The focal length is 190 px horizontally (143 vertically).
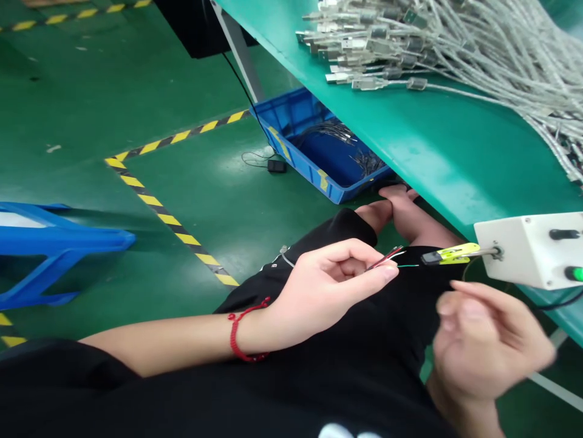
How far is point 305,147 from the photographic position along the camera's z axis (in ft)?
3.260

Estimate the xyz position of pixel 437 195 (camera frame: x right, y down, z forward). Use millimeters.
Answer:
(182, -40, 201)

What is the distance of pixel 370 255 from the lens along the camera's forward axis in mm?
160

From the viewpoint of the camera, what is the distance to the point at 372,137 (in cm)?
23.0

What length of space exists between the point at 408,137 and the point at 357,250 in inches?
8.50

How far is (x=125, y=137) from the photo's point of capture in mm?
1170

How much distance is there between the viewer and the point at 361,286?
0.147 meters

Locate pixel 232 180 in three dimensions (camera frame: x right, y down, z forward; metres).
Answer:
(-0.260, -0.238, 1.024)

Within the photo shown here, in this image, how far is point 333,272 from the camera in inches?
7.68

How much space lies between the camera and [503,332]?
0.372 feet

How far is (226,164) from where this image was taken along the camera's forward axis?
3.503ft

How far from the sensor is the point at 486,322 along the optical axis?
105 millimetres

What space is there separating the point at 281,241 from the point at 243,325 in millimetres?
716

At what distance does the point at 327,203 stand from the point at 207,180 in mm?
573

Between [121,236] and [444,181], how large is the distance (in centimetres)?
129.7

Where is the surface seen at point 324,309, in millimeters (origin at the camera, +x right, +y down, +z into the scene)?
(27, 96, 153)

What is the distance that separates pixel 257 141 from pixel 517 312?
1.215 meters
